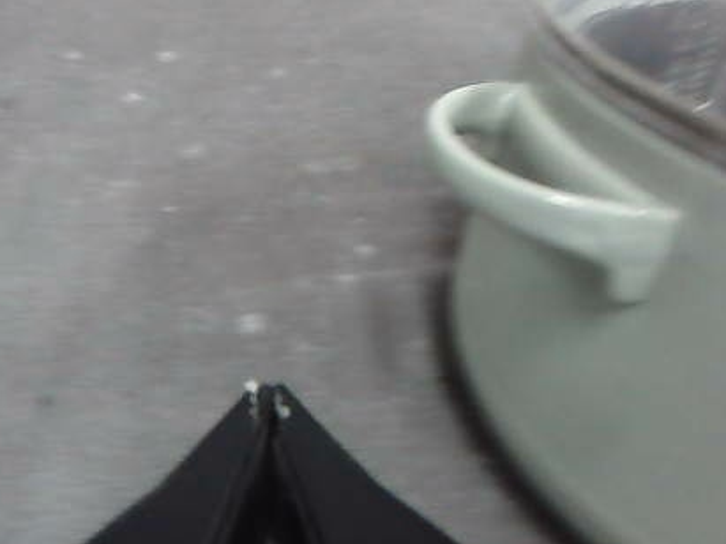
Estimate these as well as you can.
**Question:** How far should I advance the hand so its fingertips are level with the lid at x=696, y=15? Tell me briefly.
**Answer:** About 19.7 cm, forward only.

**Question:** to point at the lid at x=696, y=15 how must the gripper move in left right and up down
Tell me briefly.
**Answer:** You'd go 16.0 cm to the right and 4.9 cm up.

